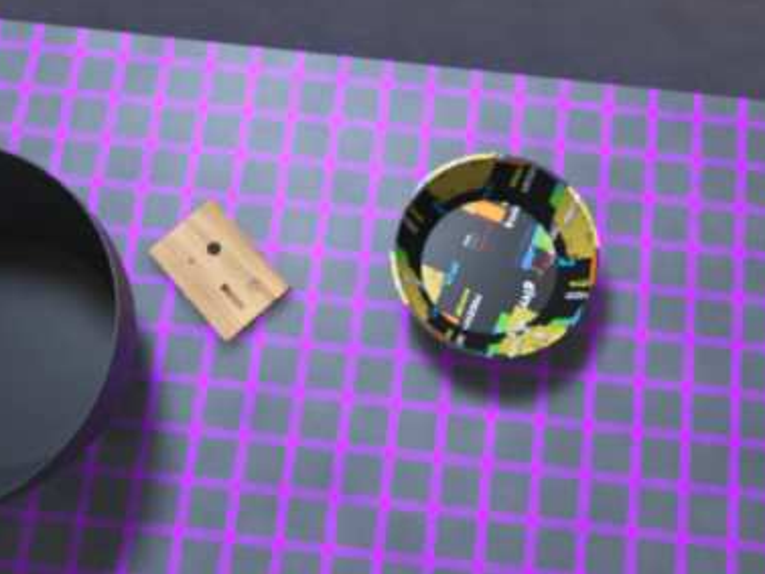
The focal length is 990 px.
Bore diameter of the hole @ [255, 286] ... 1 cm
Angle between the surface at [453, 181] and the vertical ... 24°
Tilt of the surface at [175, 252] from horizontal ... 0°
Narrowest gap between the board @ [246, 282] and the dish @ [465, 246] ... 8 cm
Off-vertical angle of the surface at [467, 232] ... 90°
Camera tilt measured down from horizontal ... 79°
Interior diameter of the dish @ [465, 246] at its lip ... 14 cm
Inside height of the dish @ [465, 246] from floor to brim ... 4 cm
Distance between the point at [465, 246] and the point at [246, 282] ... 16 cm
